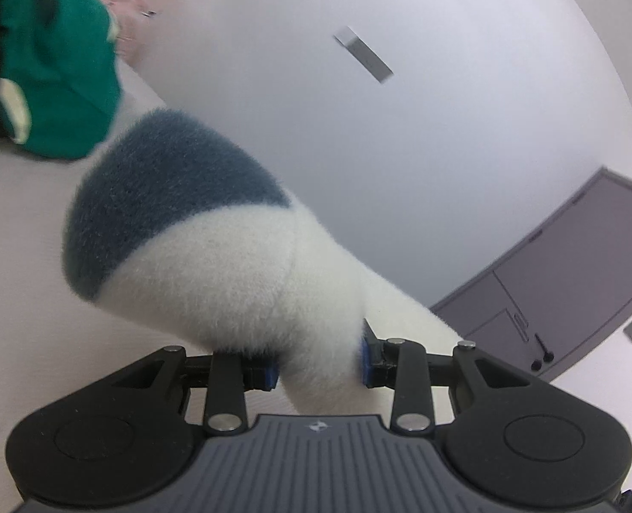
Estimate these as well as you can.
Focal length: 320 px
Q: Quick one: depth of point (423, 121) in m?
A: 1.36 meters
Q: Quick one: depth of the grey cabinet door near (577, 275) in m?
A: 1.11 meters
Q: Quick one: depth of point (524, 170) in m?
A: 1.35 meters
Q: Quick one: depth of point (366, 77) in m?
A: 1.31 meters
Q: Quick one: depth of point (381, 133) in m?
A: 1.42 meters
